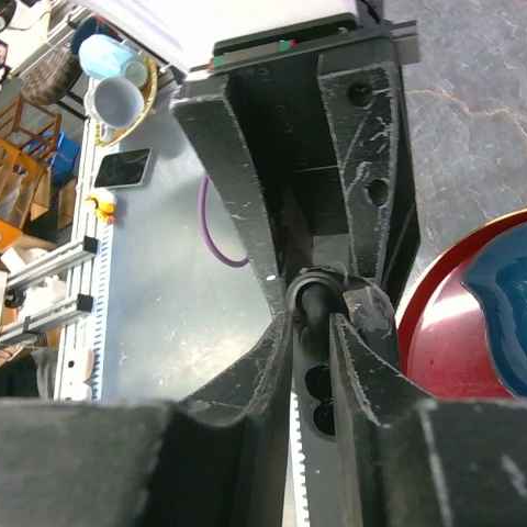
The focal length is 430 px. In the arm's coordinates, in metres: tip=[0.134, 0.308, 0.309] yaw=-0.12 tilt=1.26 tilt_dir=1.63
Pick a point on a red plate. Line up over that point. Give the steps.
Red plate: at (445, 354)
Going straight down, the gripper lands at: (312, 324)
Error right in the image ≈ -0.020 m, ignoring height (the point only appears right of the landing spot because of the viewpoint)
Error up in the image ≈ 0.027 m, ignoring height (the point only appears below the landing spot because of the viewpoint)
Image right, in the arm's axes = (cos(yaw), sin(yaw)) = (cos(-0.12), sin(-0.12)) = (0.993, -0.120)
Image up, in the arm's axes = (-sin(yaw), cos(yaw)) = (0.120, 0.993)
Move = error right × image right + error up × image up = -0.020 × (0.993, -0.120) + 0.027 × (0.120, 0.993) = (-0.017, 0.029) m
New position = tip + move = (0.134, 0.308) + (-0.017, 0.029) = (0.117, 0.337) m
Distance to move = √((-0.017)² + 0.029²) = 0.034 m
Lined up already (within 0.02 m)? 0.034 ≥ 0.02, so no
